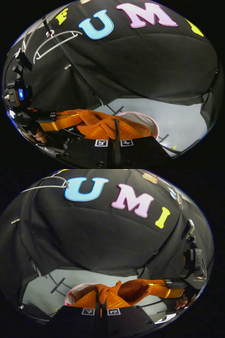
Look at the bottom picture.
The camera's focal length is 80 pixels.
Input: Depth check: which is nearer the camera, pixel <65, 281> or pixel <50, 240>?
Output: Pixel <50, 240>.
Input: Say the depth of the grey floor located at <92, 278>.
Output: About 36.3 inches.
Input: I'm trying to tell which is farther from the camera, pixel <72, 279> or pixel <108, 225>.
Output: Pixel <72, 279>.
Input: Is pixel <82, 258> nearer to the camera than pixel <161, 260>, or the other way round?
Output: Pixel <82, 258>.
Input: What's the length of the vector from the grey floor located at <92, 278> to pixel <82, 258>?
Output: About 13.8 inches.
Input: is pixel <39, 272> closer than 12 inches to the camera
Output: Nope.
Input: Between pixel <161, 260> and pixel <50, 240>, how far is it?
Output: About 59.1 inches.
